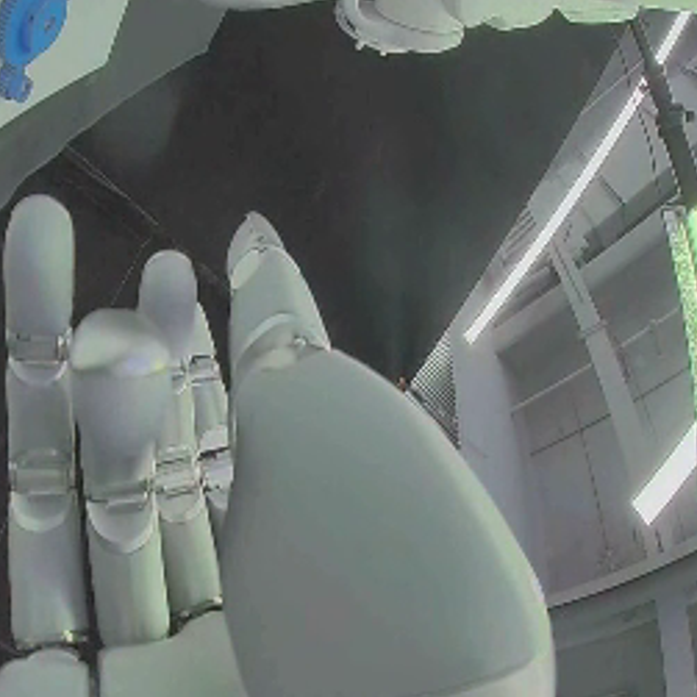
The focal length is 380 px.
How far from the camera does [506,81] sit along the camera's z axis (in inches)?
43.47

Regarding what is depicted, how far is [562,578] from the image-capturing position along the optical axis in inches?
86.39

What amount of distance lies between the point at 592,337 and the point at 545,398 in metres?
0.721

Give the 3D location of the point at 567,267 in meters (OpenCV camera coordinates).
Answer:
(1.612, -0.481, 2.505)

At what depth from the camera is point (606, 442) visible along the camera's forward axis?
2386 millimetres

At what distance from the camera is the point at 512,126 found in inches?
46.65

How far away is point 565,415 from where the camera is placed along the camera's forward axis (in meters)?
2.654

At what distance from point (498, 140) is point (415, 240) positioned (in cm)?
41.7

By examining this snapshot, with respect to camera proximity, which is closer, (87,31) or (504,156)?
(87,31)

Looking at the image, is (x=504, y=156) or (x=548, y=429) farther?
(x=548, y=429)

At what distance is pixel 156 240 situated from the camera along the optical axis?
0.789 meters

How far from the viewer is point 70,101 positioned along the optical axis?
279 millimetres

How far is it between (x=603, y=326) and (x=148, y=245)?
253.4 centimetres

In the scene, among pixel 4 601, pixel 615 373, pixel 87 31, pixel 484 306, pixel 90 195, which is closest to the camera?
pixel 87 31

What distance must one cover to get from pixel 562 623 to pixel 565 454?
4.143ft

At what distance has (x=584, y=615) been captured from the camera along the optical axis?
145.9 centimetres

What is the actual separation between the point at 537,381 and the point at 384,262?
84.44 inches

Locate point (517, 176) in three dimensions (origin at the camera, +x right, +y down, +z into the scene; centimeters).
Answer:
(63.4, -50.8, 127.8)

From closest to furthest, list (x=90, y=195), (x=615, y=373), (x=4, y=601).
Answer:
(x=4, y=601) < (x=90, y=195) < (x=615, y=373)

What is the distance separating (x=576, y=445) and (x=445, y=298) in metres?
1.892

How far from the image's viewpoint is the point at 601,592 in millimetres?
1430

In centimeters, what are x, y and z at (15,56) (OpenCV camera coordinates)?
(-19.7, -15.2, 14.5)

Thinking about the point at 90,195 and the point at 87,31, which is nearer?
the point at 87,31
